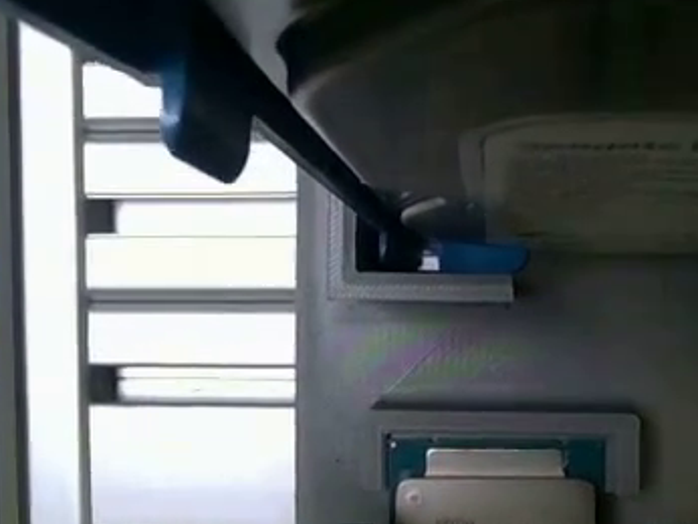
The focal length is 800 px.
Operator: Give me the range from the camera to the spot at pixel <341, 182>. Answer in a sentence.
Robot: The spot at pixel <341, 182> lies at roughly 0.096 m from the camera.
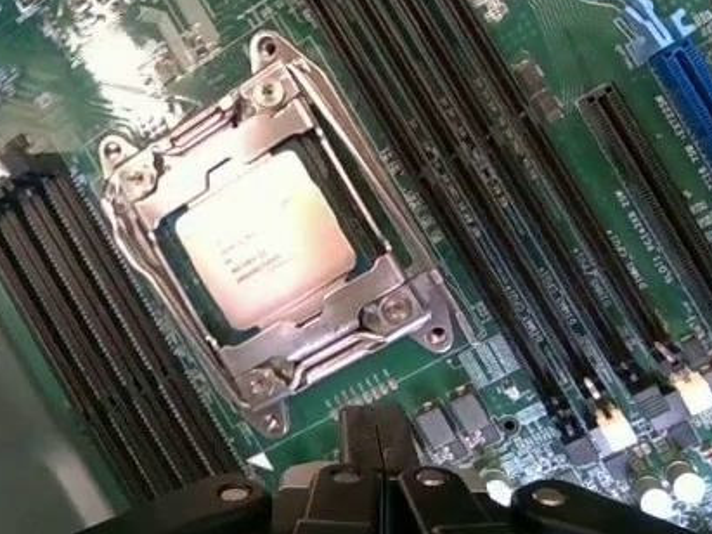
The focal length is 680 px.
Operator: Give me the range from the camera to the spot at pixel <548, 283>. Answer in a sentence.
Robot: The spot at pixel <548, 283> lies at roughly 0.185 m from the camera.
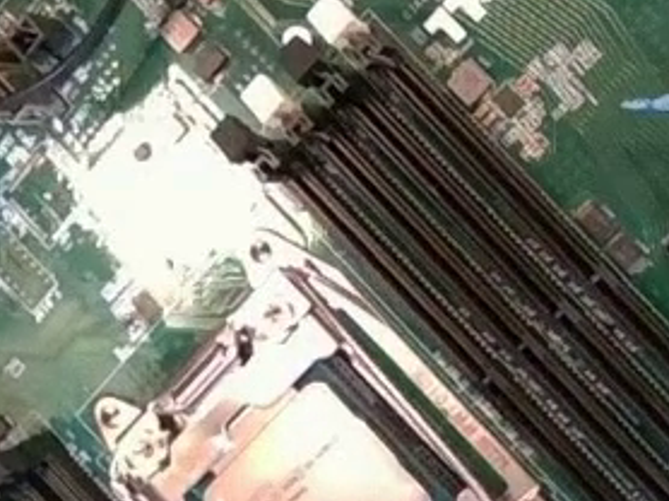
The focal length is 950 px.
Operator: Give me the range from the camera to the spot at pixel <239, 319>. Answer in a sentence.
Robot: The spot at pixel <239, 319> lies at roughly 0.209 m from the camera.
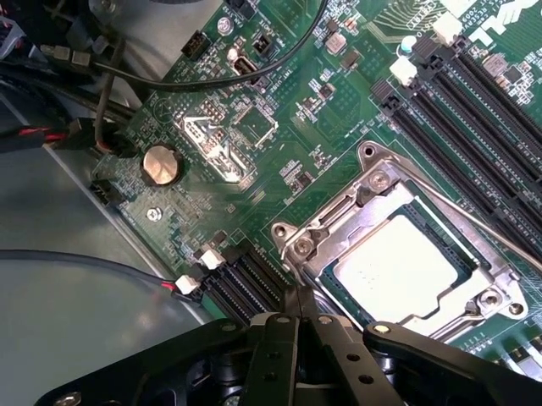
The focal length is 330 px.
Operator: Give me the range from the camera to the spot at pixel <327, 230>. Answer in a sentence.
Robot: The spot at pixel <327, 230> lies at roughly 0.154 m from the camera.
